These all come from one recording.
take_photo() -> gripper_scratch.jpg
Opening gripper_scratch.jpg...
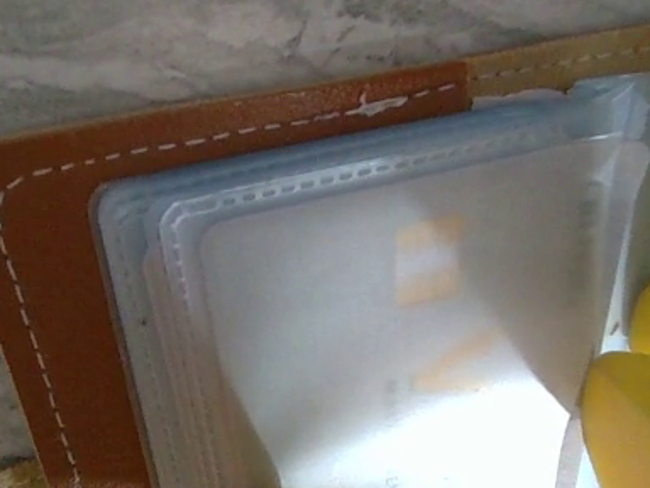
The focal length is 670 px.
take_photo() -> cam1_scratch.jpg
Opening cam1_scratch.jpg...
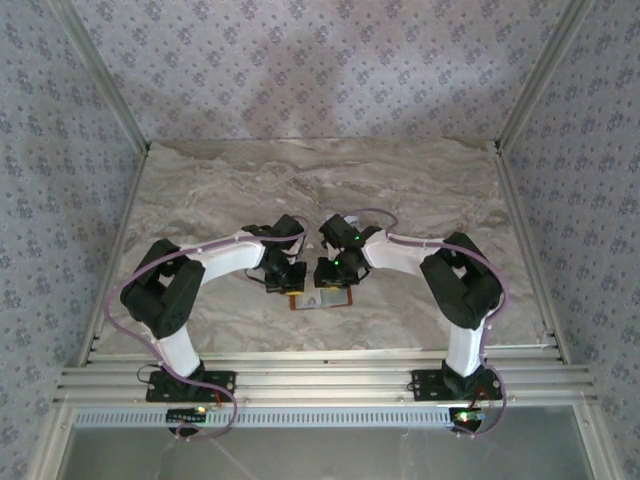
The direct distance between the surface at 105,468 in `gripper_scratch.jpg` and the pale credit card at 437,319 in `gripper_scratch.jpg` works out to 1.8 inches.
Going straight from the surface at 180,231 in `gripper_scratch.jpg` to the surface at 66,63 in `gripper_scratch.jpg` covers 0.8 inches.
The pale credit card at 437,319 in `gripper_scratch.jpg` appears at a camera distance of 3.4 inches.
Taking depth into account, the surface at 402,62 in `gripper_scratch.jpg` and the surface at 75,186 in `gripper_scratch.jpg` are 1.6 inches apart.
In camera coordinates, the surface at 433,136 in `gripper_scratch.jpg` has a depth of 3.0 inches.
